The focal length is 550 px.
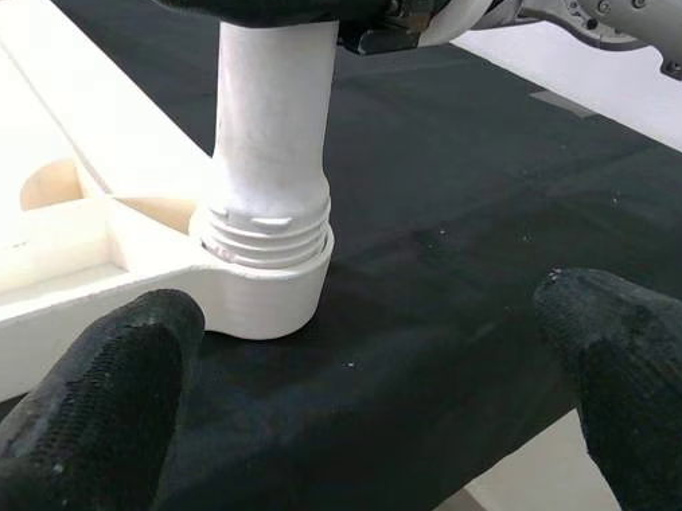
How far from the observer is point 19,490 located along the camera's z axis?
56 mm

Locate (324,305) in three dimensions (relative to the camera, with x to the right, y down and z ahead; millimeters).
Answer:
(-7, 22, 246)

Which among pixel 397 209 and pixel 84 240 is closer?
pixel 84 240

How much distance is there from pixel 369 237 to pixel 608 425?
8.68 inches

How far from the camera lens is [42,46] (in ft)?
1.247

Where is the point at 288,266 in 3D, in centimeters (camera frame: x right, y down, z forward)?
(-2.0, 0.4, 21.3)

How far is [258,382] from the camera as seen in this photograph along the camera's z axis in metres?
0.207

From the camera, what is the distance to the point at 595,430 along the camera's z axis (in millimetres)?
84

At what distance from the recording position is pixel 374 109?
0.451 meters

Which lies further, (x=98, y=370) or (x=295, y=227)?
(x=295, y=227)

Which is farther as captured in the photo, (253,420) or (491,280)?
(491,280)

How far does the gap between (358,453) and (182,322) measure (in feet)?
0.446

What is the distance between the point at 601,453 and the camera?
8.3cm

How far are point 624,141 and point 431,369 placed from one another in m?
0.372

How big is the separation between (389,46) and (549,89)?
50.5cm

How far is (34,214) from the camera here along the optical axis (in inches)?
7.87

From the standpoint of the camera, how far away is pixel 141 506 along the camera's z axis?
0.240ft
